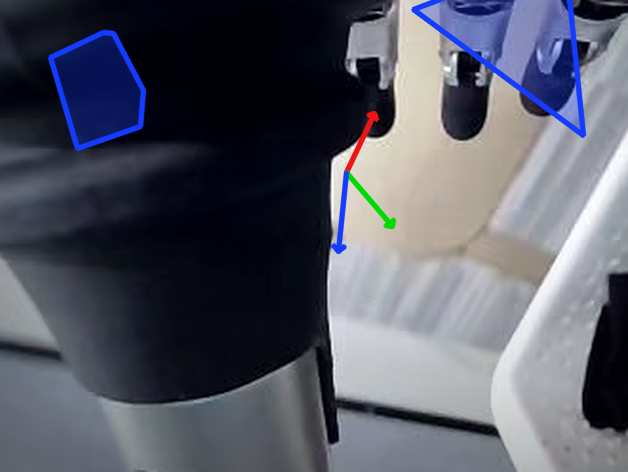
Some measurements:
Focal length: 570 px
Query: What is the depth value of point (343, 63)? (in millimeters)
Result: I'd estimate 61 mm.
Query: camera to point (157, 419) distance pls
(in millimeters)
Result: 65 mm, roughly.
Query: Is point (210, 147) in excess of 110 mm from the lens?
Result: No.
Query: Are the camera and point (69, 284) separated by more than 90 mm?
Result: No.
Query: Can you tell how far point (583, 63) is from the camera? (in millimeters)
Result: Around 150 mm.
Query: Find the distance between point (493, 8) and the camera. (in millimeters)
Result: Around 131 mm.
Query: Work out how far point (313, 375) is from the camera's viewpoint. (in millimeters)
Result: Roughly 71 mm.
